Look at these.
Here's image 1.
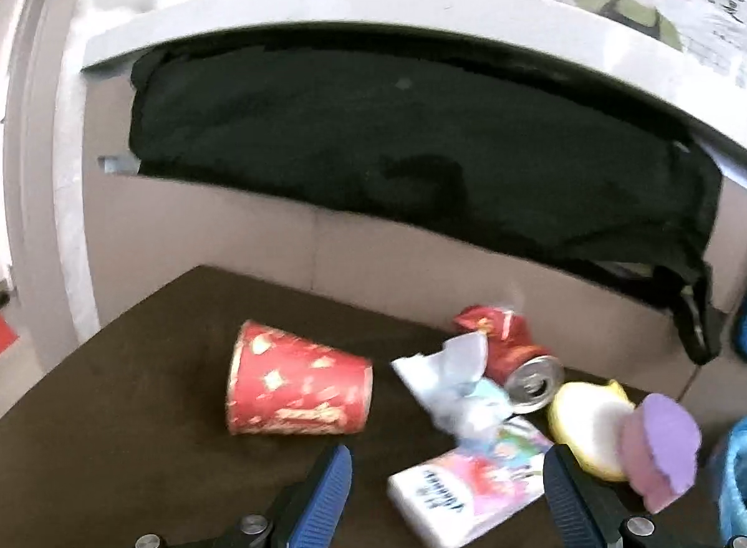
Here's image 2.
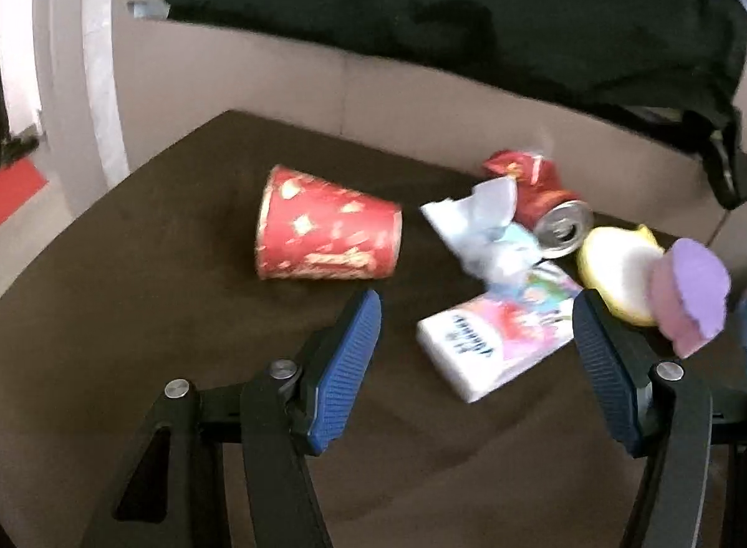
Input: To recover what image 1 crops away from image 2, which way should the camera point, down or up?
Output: Down
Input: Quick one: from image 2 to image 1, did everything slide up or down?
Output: Down
